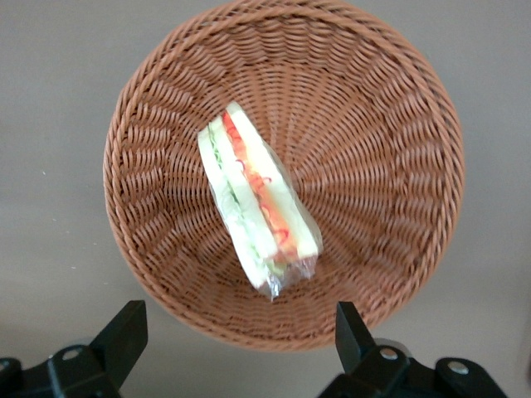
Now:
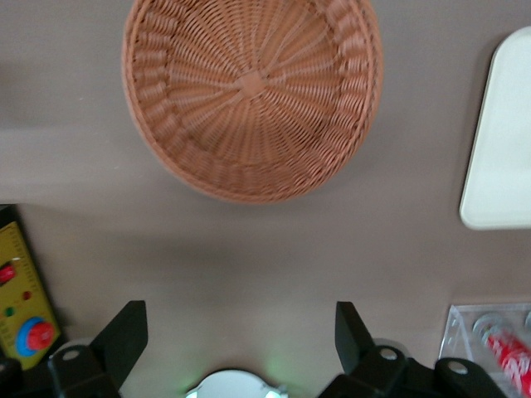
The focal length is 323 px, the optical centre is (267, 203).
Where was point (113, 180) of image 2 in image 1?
[63, 284]
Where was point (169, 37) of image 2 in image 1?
[179, 114]
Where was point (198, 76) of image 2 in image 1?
hidden
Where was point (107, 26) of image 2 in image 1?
[100, 90]
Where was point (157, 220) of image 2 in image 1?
hidden
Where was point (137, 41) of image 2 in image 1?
[134, 114]
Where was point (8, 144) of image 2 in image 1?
out of view
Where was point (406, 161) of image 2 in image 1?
[465, 304]
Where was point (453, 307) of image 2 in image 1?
out of view
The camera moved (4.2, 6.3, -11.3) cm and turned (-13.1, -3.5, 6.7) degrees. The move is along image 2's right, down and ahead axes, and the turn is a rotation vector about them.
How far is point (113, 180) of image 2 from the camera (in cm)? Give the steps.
Match in image 1: (63, 284)
Lens distortion: small
With the camera's turn undone = (63, 284) rotated by (13.1, 3.5, -6.7) degrees = (102, 228)
Disparity in y = 228 − 180 = 48 px
Pixels from centre = 228 − 203 = 25 px
Depth = (focal length × move down − pixels from centre × move ahead) ÷ disparity = (323 × 6.3 − 25 × (-11.3)) ÷ 48 = (2034.9 − (-282.5)) ÷ 48 = 2317.4 ÷ 48 = 48.3 cm
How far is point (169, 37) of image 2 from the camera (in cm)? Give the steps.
Match in image 1: (179, 114)
Lens distortion: small
With the camera's turn undone = (179, 114) rotated by (13.1, 3.5, -6.7) degrees = (178, 41)
Disparity in x = 178 − 169 = 9 px, too small to triangulate
Estimated depth ≈ 38.5 cm
